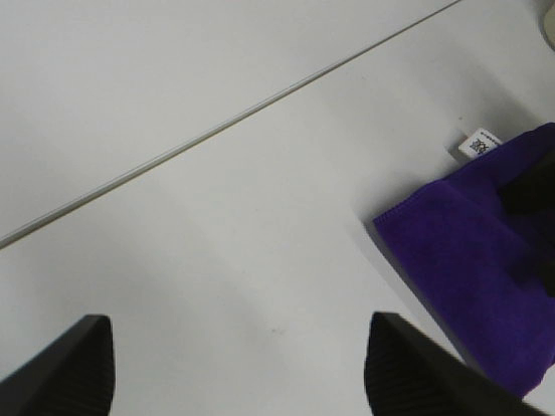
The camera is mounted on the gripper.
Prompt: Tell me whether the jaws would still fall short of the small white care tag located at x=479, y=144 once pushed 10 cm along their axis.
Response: Yes.

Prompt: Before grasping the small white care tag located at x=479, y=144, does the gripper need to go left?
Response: No.

